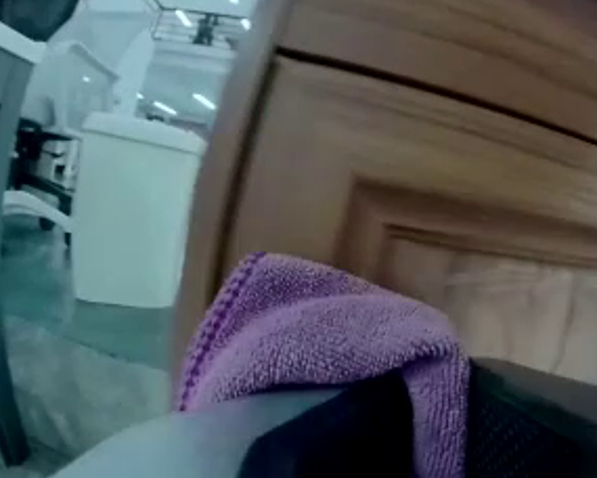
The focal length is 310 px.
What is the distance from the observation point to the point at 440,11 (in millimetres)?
86

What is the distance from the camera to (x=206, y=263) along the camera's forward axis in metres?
0.107

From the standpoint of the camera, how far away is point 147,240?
75.8 cm

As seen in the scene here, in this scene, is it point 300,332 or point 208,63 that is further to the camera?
point 208,63

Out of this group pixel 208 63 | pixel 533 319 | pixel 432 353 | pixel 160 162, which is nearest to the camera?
pixel 432 353

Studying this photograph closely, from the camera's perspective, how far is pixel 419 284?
0.350 ft

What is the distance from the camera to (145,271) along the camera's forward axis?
76.9cm

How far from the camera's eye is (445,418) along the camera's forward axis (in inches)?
3.10

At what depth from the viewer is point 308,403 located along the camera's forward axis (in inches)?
3.25

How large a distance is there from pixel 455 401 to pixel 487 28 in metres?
0.127

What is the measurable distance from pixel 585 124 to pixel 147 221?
80.3 cm

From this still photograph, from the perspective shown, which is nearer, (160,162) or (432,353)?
(432,353)

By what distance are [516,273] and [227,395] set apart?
10.6 centimetres

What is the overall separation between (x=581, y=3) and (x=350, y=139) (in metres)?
0.120

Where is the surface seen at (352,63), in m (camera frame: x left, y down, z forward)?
(-0.014, -0.057, 0.094)

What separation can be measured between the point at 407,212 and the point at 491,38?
72 millimetres

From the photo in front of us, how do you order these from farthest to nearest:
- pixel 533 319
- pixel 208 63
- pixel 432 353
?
pixel 208 63 → pixel 533 319 → pixel 432 353

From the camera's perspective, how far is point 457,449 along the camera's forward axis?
79 mm

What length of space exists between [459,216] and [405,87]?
0.160 ft

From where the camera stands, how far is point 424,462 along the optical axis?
3.25 inches

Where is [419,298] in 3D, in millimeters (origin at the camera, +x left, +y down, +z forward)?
(-42, 22, 107)

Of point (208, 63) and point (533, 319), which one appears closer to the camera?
point (533, 319)

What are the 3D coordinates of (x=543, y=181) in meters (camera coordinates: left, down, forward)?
(-0.087, -0.020, 0.089)
